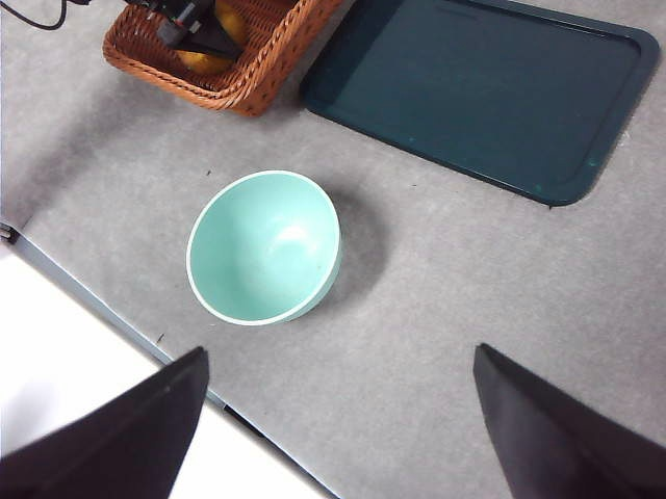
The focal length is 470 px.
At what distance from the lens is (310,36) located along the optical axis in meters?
0.450

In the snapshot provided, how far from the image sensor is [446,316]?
34.0 cm

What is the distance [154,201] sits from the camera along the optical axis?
1.484ft

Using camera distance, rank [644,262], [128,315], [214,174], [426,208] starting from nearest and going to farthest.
[644,262], [426,208], [128,315], [214,174]

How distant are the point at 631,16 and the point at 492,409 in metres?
0.408

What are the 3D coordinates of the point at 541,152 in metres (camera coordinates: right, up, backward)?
(0.153, 0.073, -0.359)

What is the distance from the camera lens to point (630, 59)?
366 mm

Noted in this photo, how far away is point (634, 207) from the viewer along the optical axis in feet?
1.086

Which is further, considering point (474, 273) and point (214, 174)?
point (214, 174)

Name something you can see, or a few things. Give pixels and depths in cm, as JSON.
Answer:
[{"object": "tray", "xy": [488, 89], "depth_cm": 39.1}, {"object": "bowl", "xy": [265, 246], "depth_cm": 39.3}, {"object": "desk", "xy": [437, 311], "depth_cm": 34.3}, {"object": "basket", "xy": [273, 73], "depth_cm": 41.9}]

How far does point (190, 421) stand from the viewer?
0.110m

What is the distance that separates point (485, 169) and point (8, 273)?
18.24 inches

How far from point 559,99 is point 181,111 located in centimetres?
35.4

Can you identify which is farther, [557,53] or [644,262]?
[557,53]

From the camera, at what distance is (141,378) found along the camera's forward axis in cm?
38.9

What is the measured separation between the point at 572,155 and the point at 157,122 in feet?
1.285

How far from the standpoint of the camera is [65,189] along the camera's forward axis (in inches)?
19.24

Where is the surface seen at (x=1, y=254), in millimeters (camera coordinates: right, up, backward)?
(-347, -6, -481)
